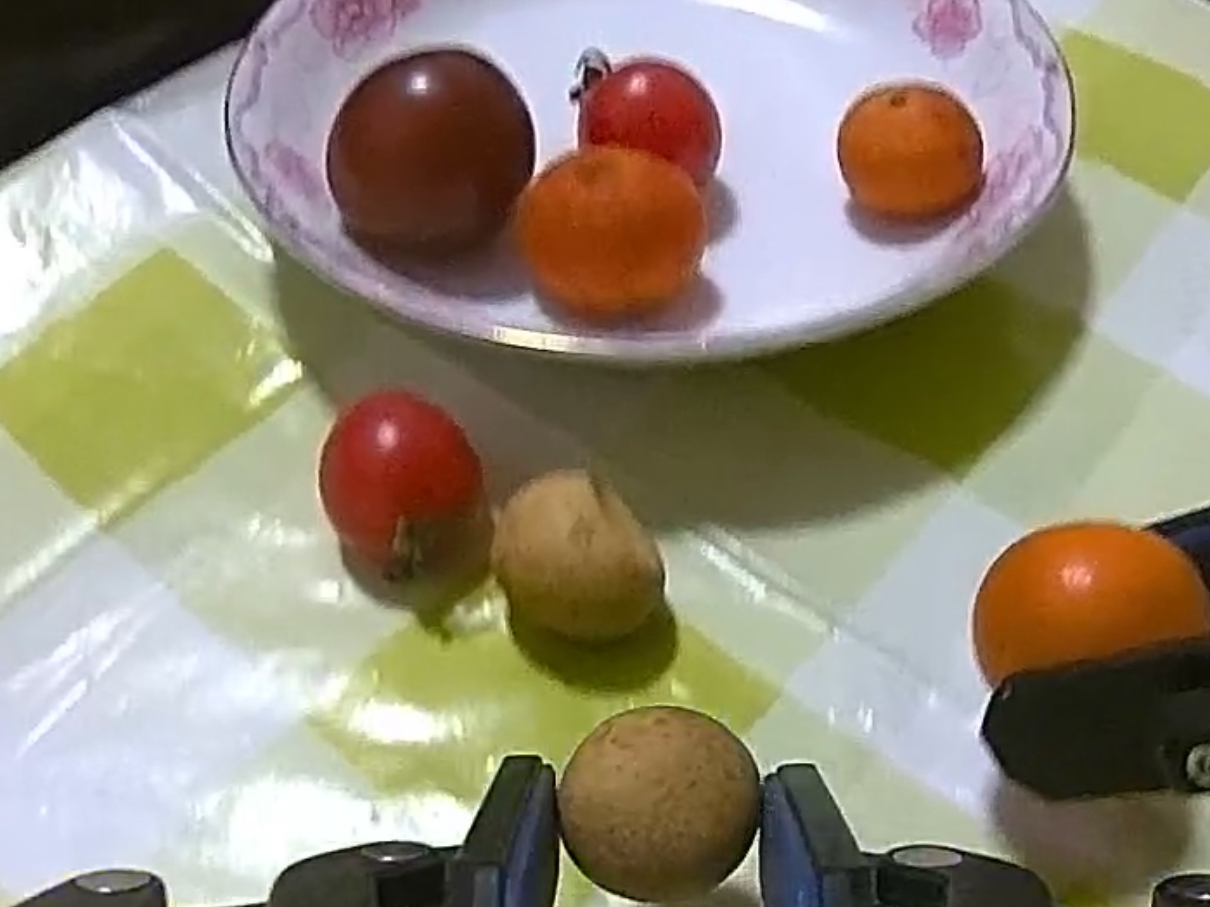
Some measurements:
**Question:** Could you check if the dark tomato at [428, 153] is to the left or right of the red cherry tomato at [650, 118] in this image?
**Answer:** Left.

**Question:** Imagine someone sliding the round tan longan over to the dark tomato at [428, 153]. Right or left, in the image?
**Answer:** Left.

**Question:** would the red cherry tomato at [650, 118] travel farther from the camera or closer to it on its way to the round tan longan?
**Answer:** Closer.

**Question:** Depth check: is the dark tomato at [428, 153] closer to or farther from the camera than the round tan longan is? Answer closer or farther.
**Answer:** Farther.

**Question:** Would the robot find the dark tomato at [428, 153] narrow enough for its fingers, which open to 0.08 m?
**Answer:** Yes.

**Question:** Which direction on screen, down or up, brings the round tan longan to the red cherry tomato at [650, 118]?
**Answer:** Up.

